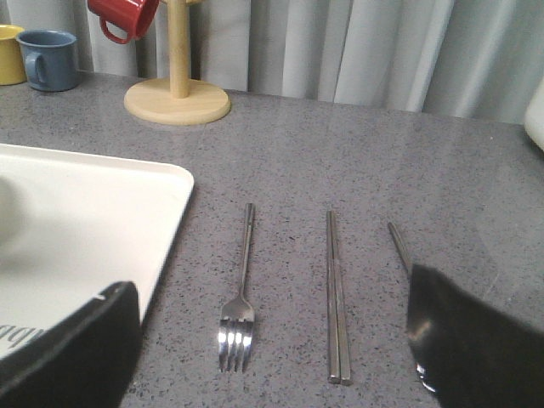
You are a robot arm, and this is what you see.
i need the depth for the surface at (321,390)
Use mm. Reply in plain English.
The z-distance from the camera to the surface at (321,390) is 271 millimeters.
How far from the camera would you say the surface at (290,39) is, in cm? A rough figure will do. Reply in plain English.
The range from the camera to the surface at (290,39) is 64 centimeters.
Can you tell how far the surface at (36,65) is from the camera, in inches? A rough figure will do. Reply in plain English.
The camera sees the surface at (36,65) at a depth of 22 inches.
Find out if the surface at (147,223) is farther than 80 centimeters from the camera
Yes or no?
no
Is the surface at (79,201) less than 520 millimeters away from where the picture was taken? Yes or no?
yes
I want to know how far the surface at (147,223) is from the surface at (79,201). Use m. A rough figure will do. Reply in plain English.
The estimated distance from the surface at (79,201) to the surface at (147,223) is 0.07 meters.
